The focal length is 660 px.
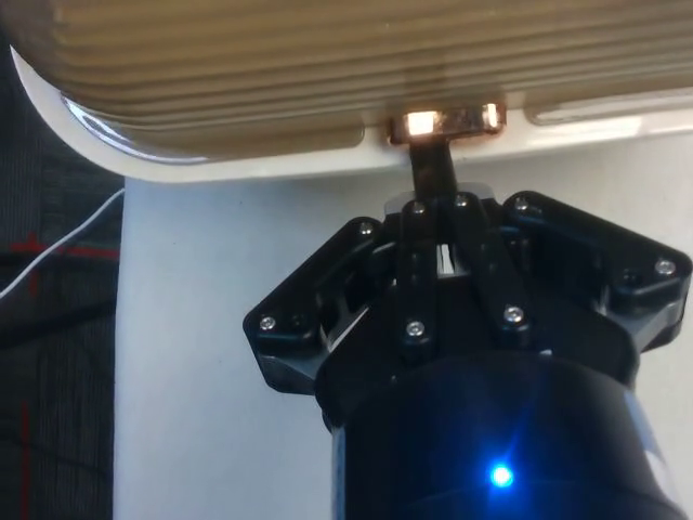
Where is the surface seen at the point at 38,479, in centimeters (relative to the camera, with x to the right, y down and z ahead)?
(-62.5, 41.9, 133.9)

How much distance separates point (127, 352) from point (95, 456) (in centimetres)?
99.0

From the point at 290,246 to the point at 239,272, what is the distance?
1.49 inches

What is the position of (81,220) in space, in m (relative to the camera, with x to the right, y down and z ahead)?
(-0.507, -0.097, 1.260)

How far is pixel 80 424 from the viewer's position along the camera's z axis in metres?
1.31

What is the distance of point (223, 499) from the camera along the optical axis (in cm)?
44.3

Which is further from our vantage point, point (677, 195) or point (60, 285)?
point (60, 285)

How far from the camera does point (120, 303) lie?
44.1 centimetres

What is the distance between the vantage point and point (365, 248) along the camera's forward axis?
0.18 meters

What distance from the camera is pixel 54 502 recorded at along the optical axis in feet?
4.39

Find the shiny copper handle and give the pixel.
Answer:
(445,120)

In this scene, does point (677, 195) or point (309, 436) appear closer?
point (677, 195)

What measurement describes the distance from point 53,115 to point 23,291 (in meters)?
1.15

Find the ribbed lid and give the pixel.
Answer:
(325, 64)

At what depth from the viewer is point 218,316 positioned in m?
0.43

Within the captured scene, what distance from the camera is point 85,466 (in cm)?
132.0

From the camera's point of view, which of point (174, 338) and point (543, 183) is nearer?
point (543, 183)

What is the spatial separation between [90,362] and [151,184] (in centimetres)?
97.1

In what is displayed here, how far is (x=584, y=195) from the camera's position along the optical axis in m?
0.39
